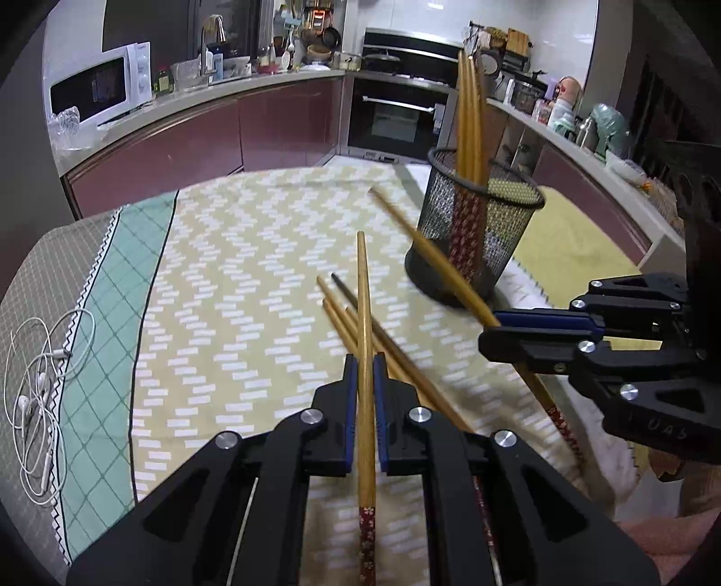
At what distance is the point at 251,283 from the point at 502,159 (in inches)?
79.44

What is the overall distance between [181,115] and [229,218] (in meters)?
0.714

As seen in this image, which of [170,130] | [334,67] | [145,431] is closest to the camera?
[145,431]

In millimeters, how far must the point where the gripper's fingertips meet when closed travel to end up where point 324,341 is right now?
52

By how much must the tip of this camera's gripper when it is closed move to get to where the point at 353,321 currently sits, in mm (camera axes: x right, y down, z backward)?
(-6, -14, -57)

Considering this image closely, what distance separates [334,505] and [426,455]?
0.267 ft

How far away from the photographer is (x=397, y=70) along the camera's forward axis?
71.94 inches

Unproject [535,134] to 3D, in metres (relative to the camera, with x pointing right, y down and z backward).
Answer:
(0.921, -0.837, -1.100)

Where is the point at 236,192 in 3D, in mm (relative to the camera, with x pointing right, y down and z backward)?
(-141, -109, -273)

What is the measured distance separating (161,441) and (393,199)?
316 mm

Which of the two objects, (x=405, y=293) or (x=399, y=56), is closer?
(x=405, y=293)

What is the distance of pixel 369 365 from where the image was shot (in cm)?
11.7

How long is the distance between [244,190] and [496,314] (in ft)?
0.913

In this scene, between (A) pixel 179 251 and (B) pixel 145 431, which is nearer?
(B) pixel 145 431

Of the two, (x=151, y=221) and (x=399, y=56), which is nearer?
(x=151, y=221)

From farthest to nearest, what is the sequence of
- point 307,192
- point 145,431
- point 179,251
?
1. point 307,192
2. point 179,251
3. point 145,431

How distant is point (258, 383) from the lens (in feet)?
0.492

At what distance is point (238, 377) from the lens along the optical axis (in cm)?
15.0

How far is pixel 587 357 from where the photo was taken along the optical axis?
0.076 metres

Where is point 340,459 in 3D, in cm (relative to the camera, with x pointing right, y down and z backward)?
(-0.6, 4.7, -6.7)

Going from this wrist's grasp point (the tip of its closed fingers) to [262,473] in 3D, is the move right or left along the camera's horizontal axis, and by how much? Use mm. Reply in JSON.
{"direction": "left", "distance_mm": 25}

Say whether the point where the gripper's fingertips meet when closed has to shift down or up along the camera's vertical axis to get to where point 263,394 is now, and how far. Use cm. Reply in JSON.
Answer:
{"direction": "down", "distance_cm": 2.6}

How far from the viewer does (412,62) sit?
1.800m

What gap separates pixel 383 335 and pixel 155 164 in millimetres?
824

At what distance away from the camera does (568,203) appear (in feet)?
1.390

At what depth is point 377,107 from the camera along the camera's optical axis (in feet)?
6.290

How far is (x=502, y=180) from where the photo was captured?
19.4 centimetres
